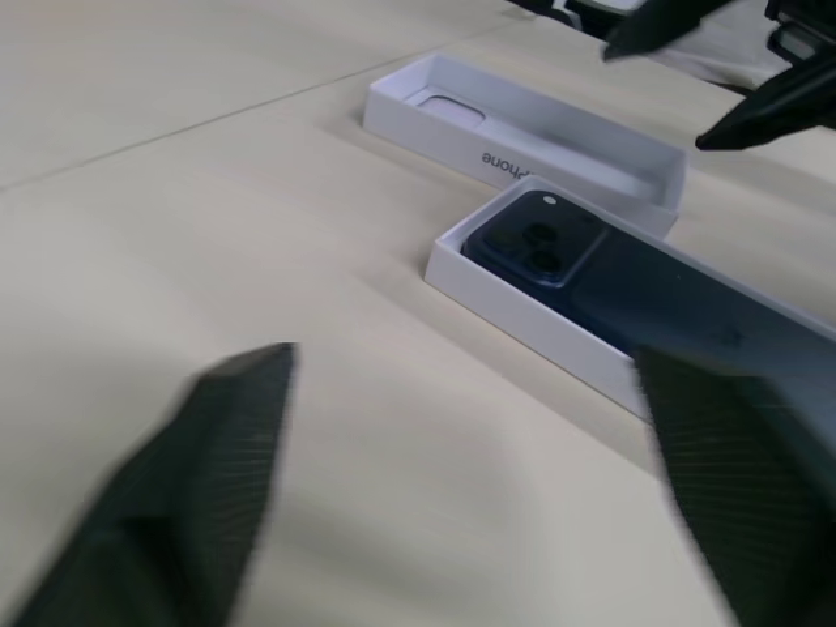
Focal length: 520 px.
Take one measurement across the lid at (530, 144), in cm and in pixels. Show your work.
True size ≈ 18.1 cm
Endpoints: (375, 82), (678, 204)
Size in the image = √((678 - 375)² + (204 - 82)²) = 327 px
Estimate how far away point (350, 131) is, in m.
0.287
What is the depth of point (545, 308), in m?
0.185
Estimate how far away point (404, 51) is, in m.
0.397
